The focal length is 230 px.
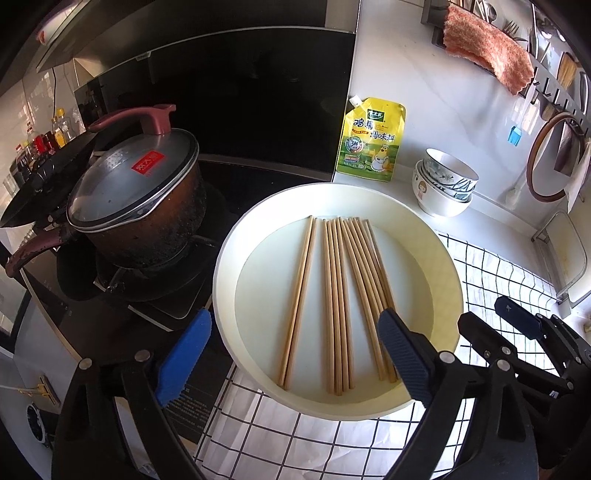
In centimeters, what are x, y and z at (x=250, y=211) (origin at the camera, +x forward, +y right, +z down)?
(26.4, -5.3, -4.4)

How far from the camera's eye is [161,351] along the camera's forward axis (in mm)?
68

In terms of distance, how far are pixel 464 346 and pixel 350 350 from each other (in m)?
0.196

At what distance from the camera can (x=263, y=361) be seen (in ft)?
0.710

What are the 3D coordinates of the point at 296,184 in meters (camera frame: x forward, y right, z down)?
(0.428, 0.003, -0.124)

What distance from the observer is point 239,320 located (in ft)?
0.792

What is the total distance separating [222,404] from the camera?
19.5cm

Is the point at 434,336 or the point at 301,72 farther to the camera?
the point at 301,72

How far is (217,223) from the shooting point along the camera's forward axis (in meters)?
0.300

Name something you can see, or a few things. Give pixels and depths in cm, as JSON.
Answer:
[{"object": "cream plate", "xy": [449, 281], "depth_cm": 23.9}, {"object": "lidded pot", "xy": [137, 199], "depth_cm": 16.8}, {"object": "wooden chopsticks", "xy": [338, 303], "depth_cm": 25.9}]

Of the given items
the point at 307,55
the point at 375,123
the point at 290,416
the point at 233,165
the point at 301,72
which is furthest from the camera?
the point at 233,165

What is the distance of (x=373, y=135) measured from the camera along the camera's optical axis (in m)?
0.399

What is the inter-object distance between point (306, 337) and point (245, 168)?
0.363 m

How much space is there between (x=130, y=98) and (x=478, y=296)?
88.6cm

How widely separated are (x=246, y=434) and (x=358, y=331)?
17.6 cm

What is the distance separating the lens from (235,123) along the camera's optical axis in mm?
392

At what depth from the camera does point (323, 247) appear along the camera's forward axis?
1.004ft

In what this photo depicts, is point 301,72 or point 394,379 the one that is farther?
point 301,72
